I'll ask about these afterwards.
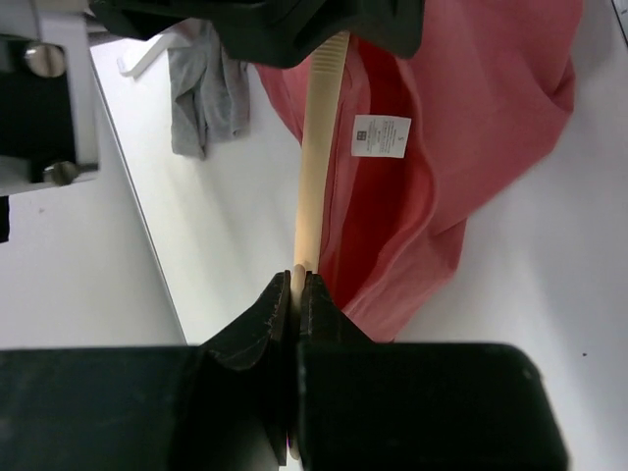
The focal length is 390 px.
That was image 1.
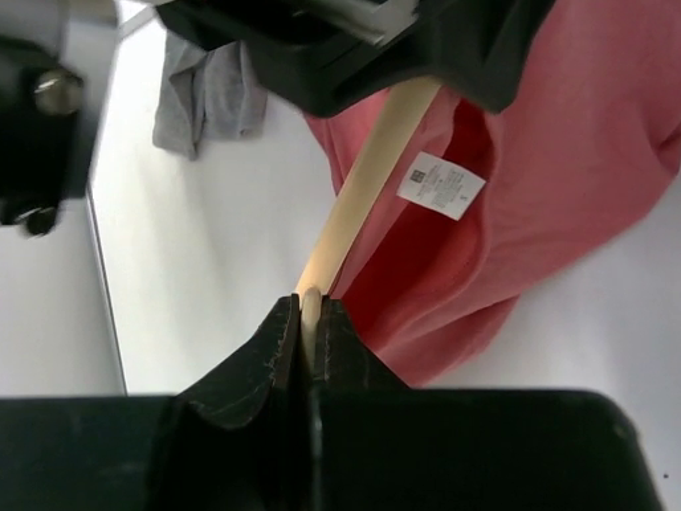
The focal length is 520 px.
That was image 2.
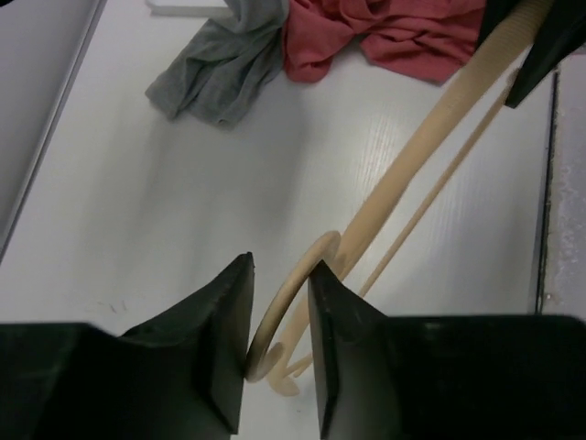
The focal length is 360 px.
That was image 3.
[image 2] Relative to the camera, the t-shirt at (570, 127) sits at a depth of 303 mm.
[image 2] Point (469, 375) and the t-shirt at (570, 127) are 220 mm apart.
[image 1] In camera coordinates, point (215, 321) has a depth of 654 mm.
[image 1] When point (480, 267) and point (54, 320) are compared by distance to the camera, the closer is point (480, 267).
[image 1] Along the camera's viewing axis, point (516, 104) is 298 mm out.
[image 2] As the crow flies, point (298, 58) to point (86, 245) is 744 mm.
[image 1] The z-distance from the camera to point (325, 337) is 86 mm.
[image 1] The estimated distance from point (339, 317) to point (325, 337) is 14 mm.
